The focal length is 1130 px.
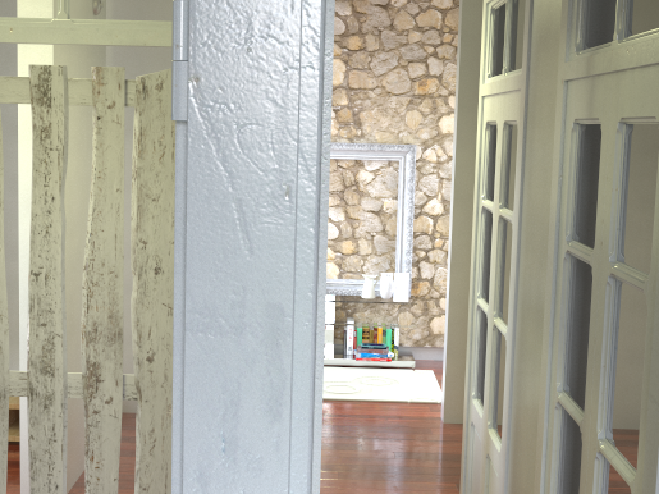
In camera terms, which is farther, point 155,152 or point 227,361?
point 155,152

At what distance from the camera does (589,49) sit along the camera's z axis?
3.10 metres

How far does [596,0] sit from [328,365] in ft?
20.1

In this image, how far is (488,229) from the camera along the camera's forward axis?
5.04 m

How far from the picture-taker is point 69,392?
3.92 m

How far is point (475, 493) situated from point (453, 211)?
2730 millimetres

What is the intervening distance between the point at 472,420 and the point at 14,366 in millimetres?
3653

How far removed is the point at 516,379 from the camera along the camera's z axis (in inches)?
156

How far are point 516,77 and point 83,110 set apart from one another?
273 cm

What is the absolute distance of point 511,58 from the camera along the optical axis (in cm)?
451

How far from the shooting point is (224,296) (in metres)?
0.97

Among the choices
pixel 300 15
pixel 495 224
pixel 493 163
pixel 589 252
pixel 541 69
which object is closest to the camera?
pixel 300 15

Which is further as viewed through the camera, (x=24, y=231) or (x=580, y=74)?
(x=24, y=231)

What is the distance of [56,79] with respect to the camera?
149 inches

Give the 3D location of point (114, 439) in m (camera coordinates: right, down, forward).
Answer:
(-0.75, 0.67, 3.92)

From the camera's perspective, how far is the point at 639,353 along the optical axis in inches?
294

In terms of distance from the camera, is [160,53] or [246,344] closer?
[246,344]

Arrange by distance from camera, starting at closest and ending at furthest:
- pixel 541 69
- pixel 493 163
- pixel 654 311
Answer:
pixel 654 311 → pixel 541 69 → pixel 493 163

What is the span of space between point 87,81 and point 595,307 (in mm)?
1899

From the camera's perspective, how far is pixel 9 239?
7.39 meters

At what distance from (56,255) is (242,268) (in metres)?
3.01

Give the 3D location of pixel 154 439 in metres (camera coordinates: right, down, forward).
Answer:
(-0.61, 0.67, 3.92)

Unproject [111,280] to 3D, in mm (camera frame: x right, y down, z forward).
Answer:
(-746, 116, 3863)
